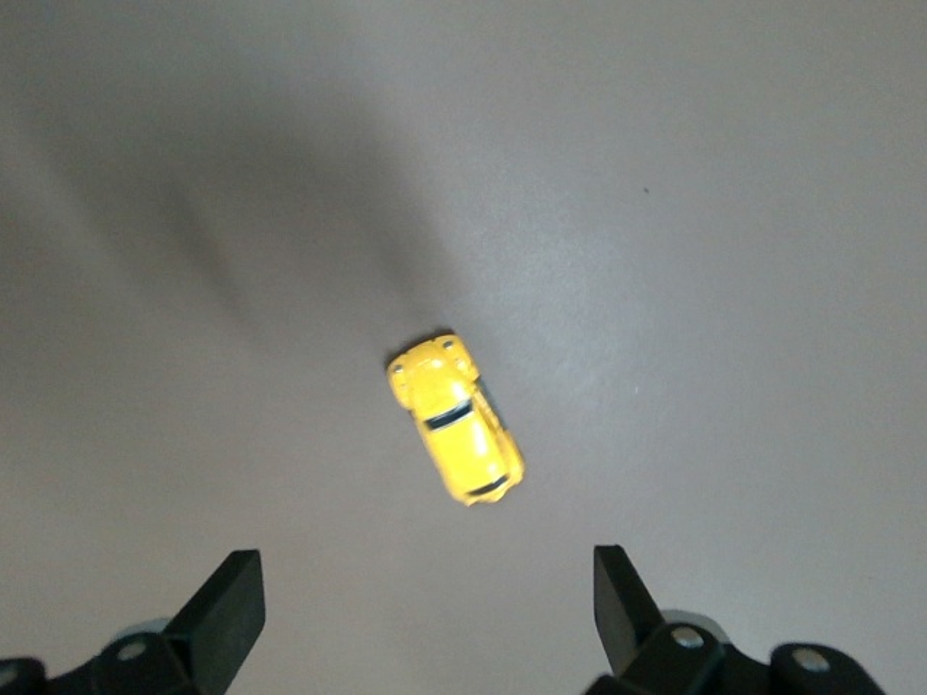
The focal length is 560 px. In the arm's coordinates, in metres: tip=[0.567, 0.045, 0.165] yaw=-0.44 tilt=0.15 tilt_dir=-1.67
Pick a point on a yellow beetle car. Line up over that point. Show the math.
Yellow beetle car: pixel (436, 382)
Going straight down, the gripper lands at: (430, 397)
Gap right in the picture ~ 0.004 m
Gap up in the picture ~ 0.008 m
Picture right, in the arm's axes = (cos(yaw), sin(yaw)) = (cos(-0.44), sin(-0.44)) = (0.905, -0.426)
Picture up, in the arm's axes = (-sin(yaw), cos(yaw)) = (0.426, 0.905)
Move = gap right * picture right + gap up * picture up = 0.004 * (0.905, -0.426) + 0.008 * (0.426, 0.905) = (0.007, 0.006) m
New position = tip + move = (0.567, 0.045) + (0.007, 0.006) = (0.574, 0.051) m
Distance to move = sqrt(0.007**2 + 0.006**2) = 0.009 m
Lined up before the move (within 0.02 m)? 0.009 < 0.02, so yes
